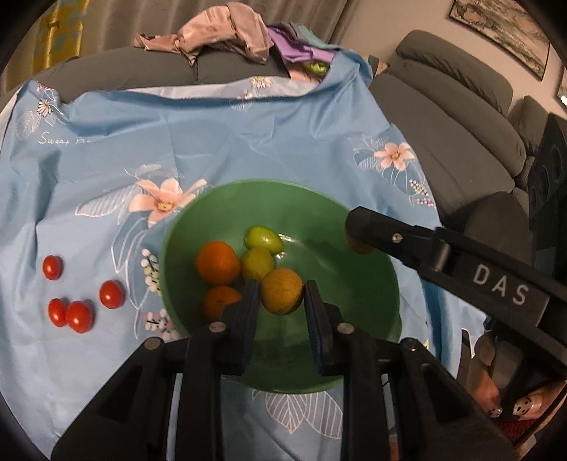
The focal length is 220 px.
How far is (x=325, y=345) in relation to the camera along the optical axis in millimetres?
69

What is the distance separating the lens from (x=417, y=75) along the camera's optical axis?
585 millimetres

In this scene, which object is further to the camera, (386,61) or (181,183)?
(386,61)

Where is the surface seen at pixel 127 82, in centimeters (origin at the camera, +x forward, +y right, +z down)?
(30.1, -35.4, -33.8)

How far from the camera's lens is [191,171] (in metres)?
0.31

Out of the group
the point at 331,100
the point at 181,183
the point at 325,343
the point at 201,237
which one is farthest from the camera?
the point at 331,100

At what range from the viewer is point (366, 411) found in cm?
3.9

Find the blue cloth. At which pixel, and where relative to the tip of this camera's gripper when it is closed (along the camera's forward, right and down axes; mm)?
[247,141], offset (268, -71, -213)

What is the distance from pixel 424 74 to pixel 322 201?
0.87m

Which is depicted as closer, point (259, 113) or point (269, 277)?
point (269, 277)

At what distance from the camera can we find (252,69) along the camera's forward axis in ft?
1.50

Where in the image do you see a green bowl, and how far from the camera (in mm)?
(354, 294), 227 mm

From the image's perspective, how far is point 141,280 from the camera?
0.546 feet

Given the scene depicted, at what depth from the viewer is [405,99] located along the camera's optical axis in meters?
0.58

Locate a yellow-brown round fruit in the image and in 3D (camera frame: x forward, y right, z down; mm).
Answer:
[281, 296], at (114, -1, 34)

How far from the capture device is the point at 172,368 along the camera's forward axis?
6.0 centimetres

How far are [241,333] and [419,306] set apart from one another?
10.88 inches

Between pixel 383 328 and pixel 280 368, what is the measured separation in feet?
0.31

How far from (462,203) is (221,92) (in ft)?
2.29

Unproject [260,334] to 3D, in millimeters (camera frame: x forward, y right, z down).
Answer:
(192, -23, 98)

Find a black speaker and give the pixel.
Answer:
(546, 166)
